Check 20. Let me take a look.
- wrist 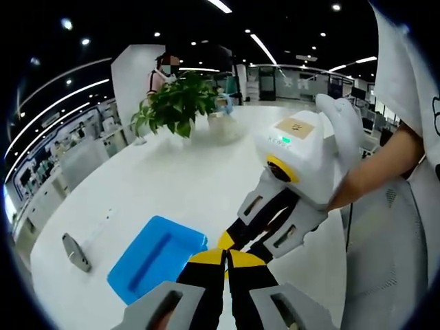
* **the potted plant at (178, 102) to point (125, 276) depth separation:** 28.6 cm
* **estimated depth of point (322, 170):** 7.5 cm
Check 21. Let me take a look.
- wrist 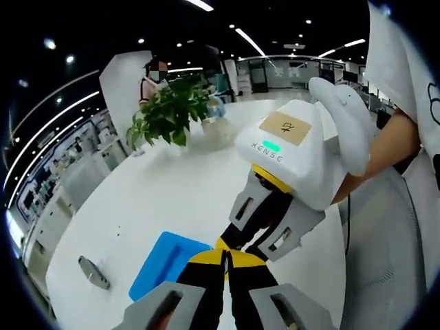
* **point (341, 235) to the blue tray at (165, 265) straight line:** 38.1 cm
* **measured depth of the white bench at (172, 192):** 45.5 cm
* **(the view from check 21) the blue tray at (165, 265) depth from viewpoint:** 24.7 cm
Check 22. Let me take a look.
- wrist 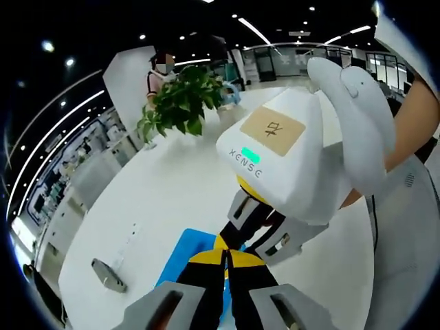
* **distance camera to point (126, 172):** 70.3 cm
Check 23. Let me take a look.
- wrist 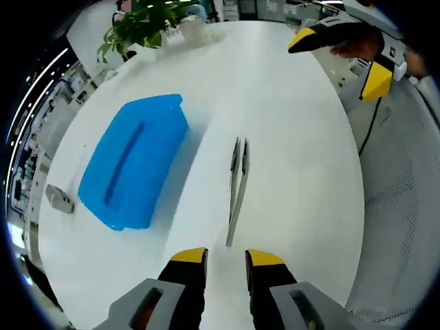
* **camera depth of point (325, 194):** 14.0 cm
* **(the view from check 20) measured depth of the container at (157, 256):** 22.6 cm
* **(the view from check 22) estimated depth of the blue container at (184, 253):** 24.1 cm
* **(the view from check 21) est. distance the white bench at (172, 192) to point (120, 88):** 332.7 cm
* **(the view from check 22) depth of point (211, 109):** 52.7 cm
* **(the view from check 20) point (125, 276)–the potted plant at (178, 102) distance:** 52.8 cm
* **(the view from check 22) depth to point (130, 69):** 190.8 cm
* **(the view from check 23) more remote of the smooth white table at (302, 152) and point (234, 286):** The smooth white table at (302, 152)
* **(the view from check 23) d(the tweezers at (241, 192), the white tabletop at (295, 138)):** 10.3 cm
